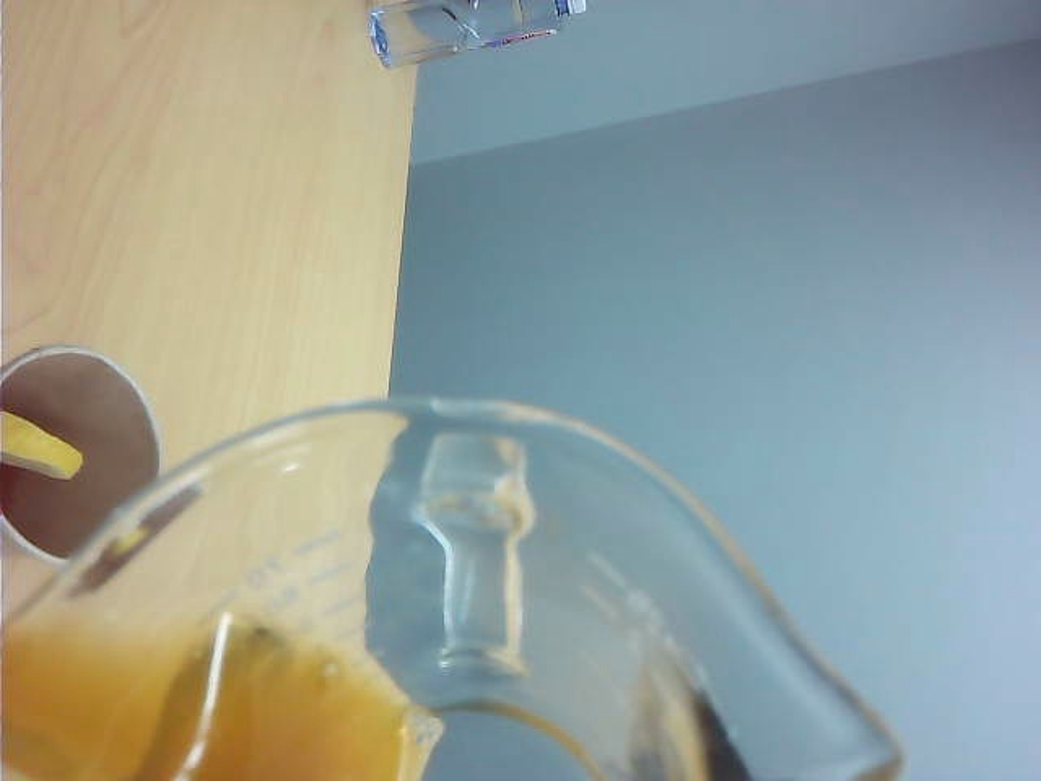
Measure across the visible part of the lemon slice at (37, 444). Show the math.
Physical span ~ 1.0 cm
Endpoints: (26, 467), (44, 431)
Span in pixels = sqrt((44 - 26)**2 + (467 - 431)**2) = 40 px
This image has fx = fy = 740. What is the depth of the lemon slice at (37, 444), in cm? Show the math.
Distance from the camera = focal length * physical span / span in pixels = 740 * 1.0 / 40 = 18.5 cm
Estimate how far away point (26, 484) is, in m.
0.284
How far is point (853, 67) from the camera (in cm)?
192.7
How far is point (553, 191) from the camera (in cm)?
208.0
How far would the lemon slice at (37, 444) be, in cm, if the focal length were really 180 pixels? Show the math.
Distance from the camera = focal length * physical span / span in pixels = 180 * 1.0 / 40 = 4.5 cm
